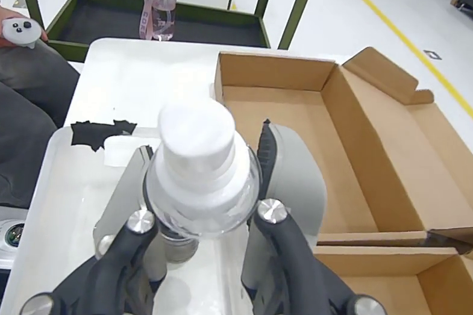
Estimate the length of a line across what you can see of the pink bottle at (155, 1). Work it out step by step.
True size ~ 9.4 cm
Edge pixels: (144, 0), (175, 3)
Size in the image = sqrt((175 - 144)**2 + (3 - 0)**2) = 31 px
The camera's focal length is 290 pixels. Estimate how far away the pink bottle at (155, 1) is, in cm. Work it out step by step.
Distance from the camera = focal length * true size / size in the image = 290 * 9.4 / 31 = 87.9 cm
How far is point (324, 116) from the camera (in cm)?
50.4
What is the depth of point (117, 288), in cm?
7.0
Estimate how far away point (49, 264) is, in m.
0.304
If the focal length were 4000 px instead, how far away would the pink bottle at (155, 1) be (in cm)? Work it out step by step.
Distance from the camera = focal length * true size / size in the image = 4000 * 9.4 / 31 = 1212.9 cm
